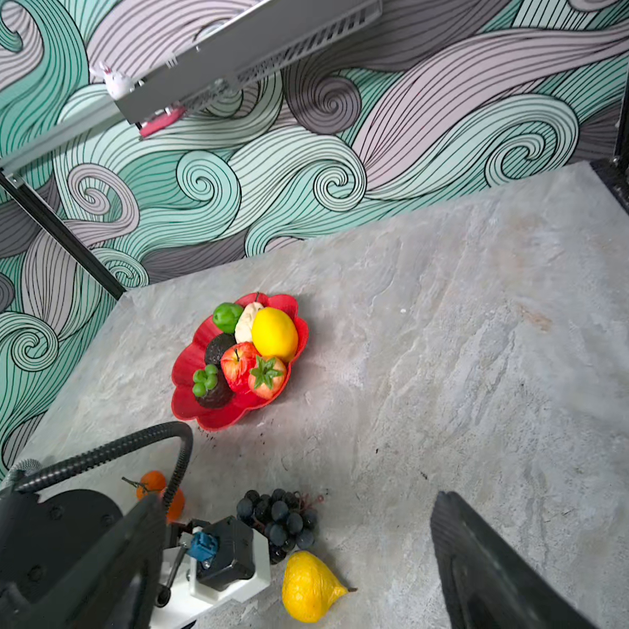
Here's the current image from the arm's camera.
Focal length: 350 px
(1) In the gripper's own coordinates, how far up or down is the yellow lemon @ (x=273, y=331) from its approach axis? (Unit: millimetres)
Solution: 181 mm down.
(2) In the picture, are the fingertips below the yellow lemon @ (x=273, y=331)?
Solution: Yes.
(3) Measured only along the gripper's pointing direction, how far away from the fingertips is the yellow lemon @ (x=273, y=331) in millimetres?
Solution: 405 mm.
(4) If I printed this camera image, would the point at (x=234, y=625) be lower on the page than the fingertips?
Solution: Yes.
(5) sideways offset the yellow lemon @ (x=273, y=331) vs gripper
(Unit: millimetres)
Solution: 30 mm left.
